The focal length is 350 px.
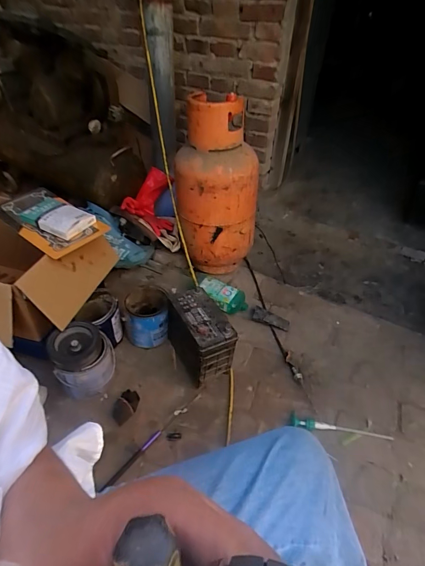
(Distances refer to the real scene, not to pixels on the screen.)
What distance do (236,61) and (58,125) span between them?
2.651 ft

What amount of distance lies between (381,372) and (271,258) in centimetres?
64.7

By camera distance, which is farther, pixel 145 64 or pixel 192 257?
pixel 145 64

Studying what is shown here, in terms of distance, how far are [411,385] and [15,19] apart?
81.96 inches

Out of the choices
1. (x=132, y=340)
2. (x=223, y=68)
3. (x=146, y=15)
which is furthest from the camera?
(x=146, y=15)

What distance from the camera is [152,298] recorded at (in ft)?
4.014

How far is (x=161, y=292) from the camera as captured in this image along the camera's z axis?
1181 millimetres

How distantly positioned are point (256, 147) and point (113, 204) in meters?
0.682

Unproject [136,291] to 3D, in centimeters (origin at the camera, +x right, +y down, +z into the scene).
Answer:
(-26.5, 3.1, 120.4)

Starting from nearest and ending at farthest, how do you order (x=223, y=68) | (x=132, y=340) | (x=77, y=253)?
(x=77, y=253)
(x=132, y=340)
(x=223, y=68)

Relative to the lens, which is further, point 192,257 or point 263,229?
point 263,229

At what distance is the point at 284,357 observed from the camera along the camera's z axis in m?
1.162

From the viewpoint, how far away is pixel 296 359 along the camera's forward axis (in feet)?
3.784

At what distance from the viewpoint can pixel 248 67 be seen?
138.8 centimetres

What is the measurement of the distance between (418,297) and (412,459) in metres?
0.652

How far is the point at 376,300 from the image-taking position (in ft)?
4.429

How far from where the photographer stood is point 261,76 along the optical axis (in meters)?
1.386

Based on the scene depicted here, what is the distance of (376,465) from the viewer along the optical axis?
91.0 centimetres

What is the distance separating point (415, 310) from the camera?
1.304 metres

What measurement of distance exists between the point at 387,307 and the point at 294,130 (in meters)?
0.829

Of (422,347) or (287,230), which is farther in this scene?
(287,230)

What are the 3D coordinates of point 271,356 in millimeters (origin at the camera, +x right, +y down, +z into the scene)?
(201, 250, 1170)

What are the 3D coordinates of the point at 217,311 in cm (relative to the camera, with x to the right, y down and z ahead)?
(1.5, 8.5, 104.3)
